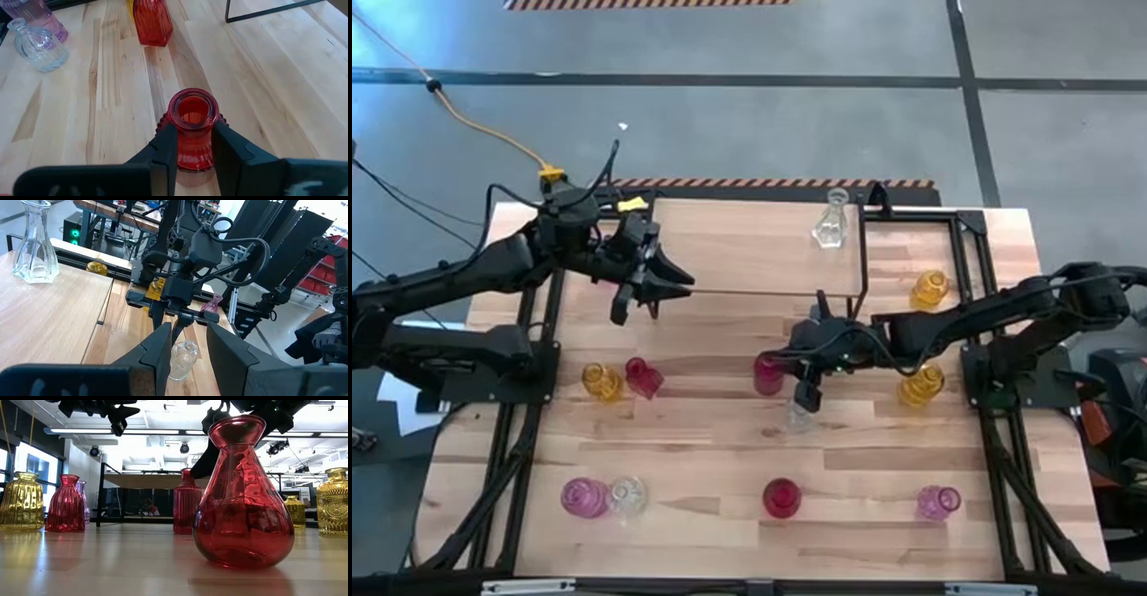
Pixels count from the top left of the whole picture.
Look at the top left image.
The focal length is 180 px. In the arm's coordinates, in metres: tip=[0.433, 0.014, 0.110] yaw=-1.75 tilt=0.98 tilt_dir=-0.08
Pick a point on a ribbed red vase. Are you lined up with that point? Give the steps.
Ribbed red vase: at (191, 130)
Spot straight below the gripper: (194, 128)
Gap right in the picture ~ -0.001 m
Gap up in the picture ~ -0.006 m
Picture right, in the arm's axes = (cos(yaw), sin(yaw)) = (cos(-1.75), sin(-1.75)) = (-0.178, -0.984)
Picture up, in the arm's axes = (-sin(yaw), cos(yaw)) = (0.984, -0.178)
Move = gap right * picture right + gap up * picture up = -0.001 * (-0.178, -0.984) + (-0.006) * (0.984, -0.178) = (-0.006, 0.002) m
Target = tip + move = (0.433, 0.014) + (-0.006, 0.002) = (0.427, 0.016) m
Distance to move = sqrt((-0.006)**2 + 0.002**2) = 0.006 m
Lined up (within 0.02 m)? 0.006 < 0.02, so yes
